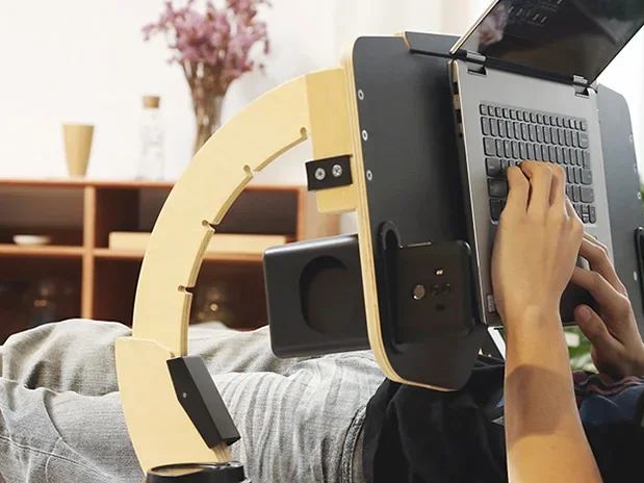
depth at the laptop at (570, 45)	145.6 centimeters.
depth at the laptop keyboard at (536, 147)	142.3 centimeters.
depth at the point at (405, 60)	129.9 centimeters.
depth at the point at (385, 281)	124.1 centimeters.
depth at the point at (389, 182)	126.3 centimeters.
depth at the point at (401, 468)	154.1 centimeters.
